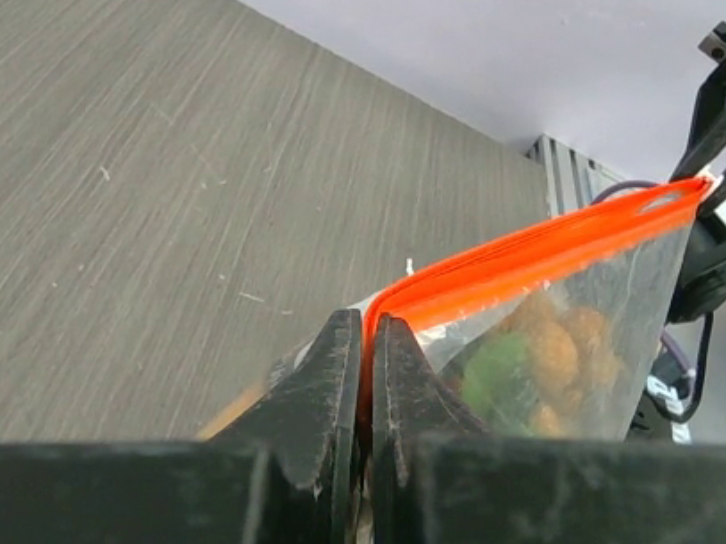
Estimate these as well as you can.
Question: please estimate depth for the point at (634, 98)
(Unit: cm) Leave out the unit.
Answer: 82.3

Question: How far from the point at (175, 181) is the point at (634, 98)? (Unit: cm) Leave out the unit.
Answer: 57.1

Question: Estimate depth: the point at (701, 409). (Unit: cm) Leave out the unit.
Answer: 64.4

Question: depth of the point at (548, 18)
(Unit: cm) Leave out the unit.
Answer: 76.9

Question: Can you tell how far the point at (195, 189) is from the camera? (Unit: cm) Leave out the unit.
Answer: 52.4

